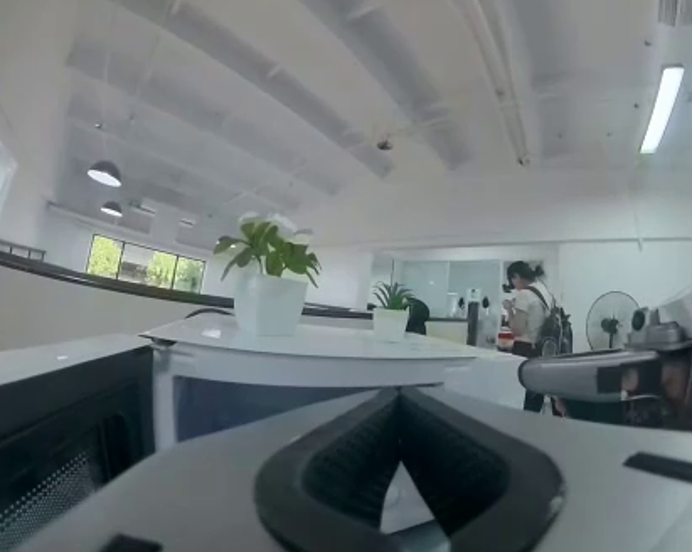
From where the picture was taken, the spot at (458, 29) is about 58.9 inches away.
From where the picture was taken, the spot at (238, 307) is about 11.6 inches away.
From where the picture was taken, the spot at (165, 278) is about 207.8 inches away.
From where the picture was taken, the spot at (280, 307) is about 11.3 inches away.
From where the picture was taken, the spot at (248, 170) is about 172.4 inches away.
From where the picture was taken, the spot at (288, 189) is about 194.9 inches away.
